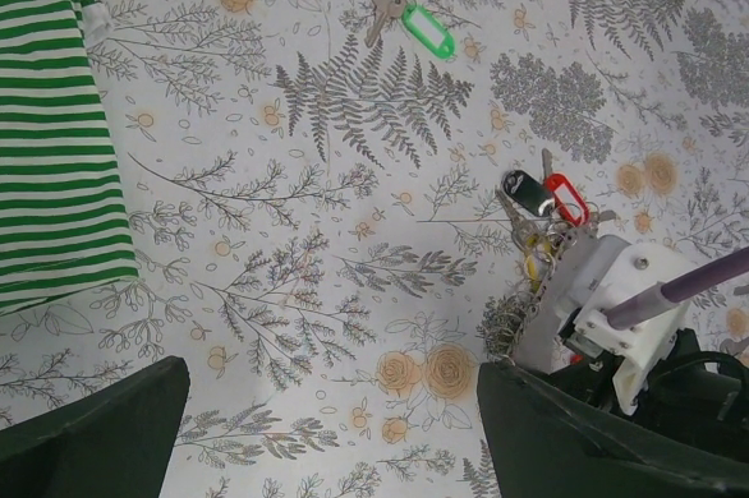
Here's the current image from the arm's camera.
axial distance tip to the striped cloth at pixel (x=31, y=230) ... 11.9 cm
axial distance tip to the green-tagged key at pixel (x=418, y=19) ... 32.5 cm
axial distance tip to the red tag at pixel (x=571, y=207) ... 24.4 cm
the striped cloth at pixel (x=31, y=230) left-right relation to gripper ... left
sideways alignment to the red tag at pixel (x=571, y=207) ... right: 19.3 cm
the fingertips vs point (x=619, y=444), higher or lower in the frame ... higher
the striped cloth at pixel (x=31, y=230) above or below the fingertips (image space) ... above
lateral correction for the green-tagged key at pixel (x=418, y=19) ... right
